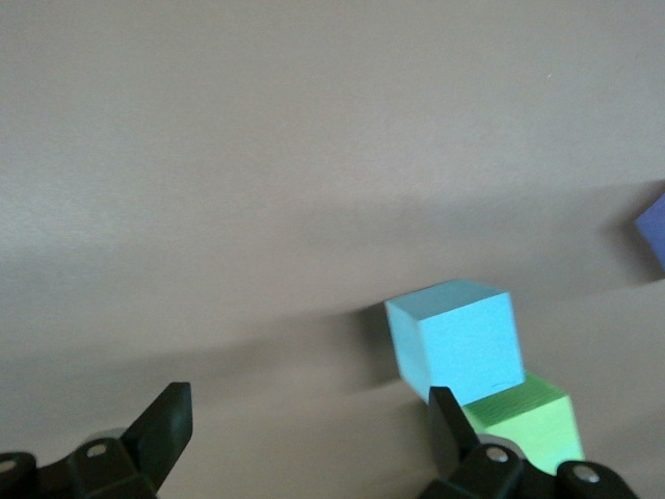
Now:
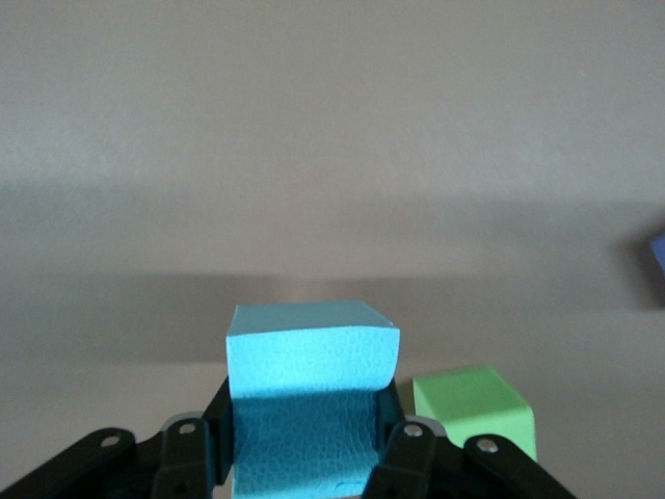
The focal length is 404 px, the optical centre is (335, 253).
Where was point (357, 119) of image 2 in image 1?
[352, 142]
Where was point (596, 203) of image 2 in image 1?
[582, 191]
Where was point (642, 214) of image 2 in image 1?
[623, 195]
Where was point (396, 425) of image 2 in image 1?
on the gripper
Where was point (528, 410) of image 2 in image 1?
[565, 400]
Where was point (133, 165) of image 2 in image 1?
[136, 217]
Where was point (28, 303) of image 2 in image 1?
[40, 376]
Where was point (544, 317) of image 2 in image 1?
[554, 306]
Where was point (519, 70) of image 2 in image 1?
[493, 78]
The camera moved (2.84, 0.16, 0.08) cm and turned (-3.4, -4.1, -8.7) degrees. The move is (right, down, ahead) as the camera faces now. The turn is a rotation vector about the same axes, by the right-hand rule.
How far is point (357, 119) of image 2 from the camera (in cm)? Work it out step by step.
In image 1: (352, 142)
Lens distortion: small
Without the rotation = (352, 142) rotated by (3.4, 4.1, 8.7) degrees = (400, 121)
Shift in x = 400 − 357 = 43 px
Pixels from centre = 400 − 335 = 65 px
Depth = (focal length × move right − pixels from centre × move ahead) ÷ shift = (404 × 2.84 − 65 × 0.08) ÷ 43 = (1147.36 − 5.2) ÷ 43 = 1142.16 ÷ 43 = 26.6 cm
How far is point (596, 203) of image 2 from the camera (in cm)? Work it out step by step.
In image 1: (582, 191)
Lens distortion: small
Without the rotation = (582, 191) rotated by (3.4, 4.1, 8.7) degrees = (635, 205)
Shift in x = 635 − 596 = 39 px
Pixels from centre = 635 − 335 = 300 px
Depth = (focal length × move right − pixels from centre × move ahead) ÷ shift = (404 × 2.84 − 300 × 0.08) ÷ 39 = (1147.36 − 24) ÷ 39 = 1123.36 ÷ 39 = 28.8 cm
